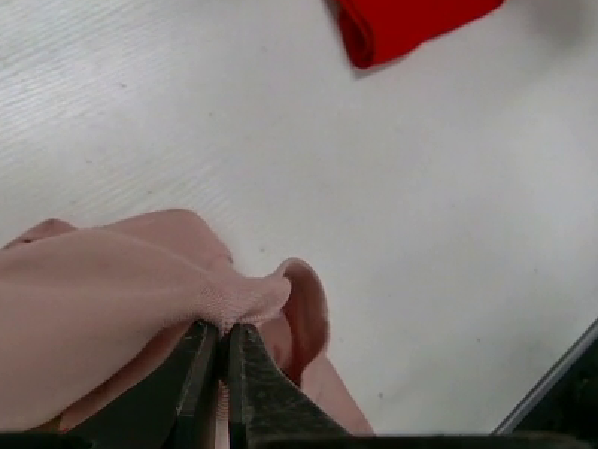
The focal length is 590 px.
**What is the distance between the camera and the spot at (355, 269), in meters?**
0.419

**Estimate how far from the lens the spot at (552, 349) is. Give it in meters.**
0.529

**How far is it from the spot at (564, 419) over to the spot at (355, 269), in meters?**
0.262

**how far is it the spot at (552, 349) to the spot at (574, 160)
Give it in meters.**
0.174

**Is the camera closer to the spot at (564, 419) than to the spot at (64, 154)? Yes or no?**
no

**From the camera, how far is the spot at (574, 160), in meters?**
0.561

**Tell me the distance from the viewpoint to the spot at (285, 242). Give it in meters.**
0.389

**Along the viewing direction, how far away is the spot at (597, 252), in meters?**
0.571

